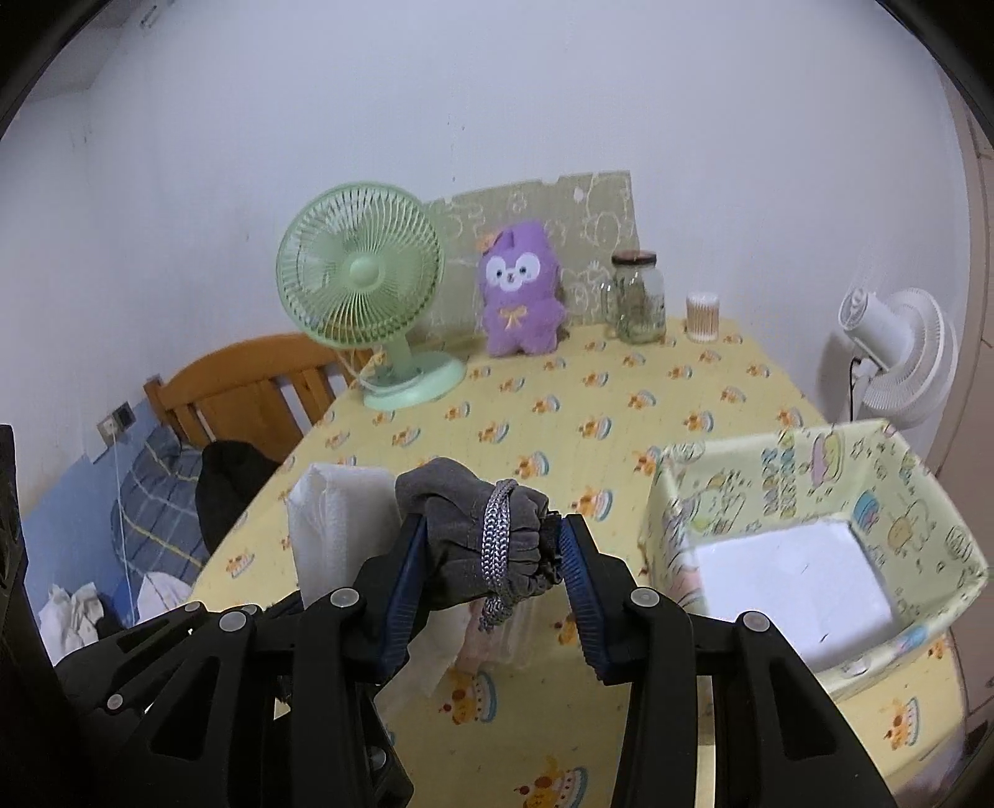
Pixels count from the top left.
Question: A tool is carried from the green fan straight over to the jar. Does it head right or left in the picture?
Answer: right

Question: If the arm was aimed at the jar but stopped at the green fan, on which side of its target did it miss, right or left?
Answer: left

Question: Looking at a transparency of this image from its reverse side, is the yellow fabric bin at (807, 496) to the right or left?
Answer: left

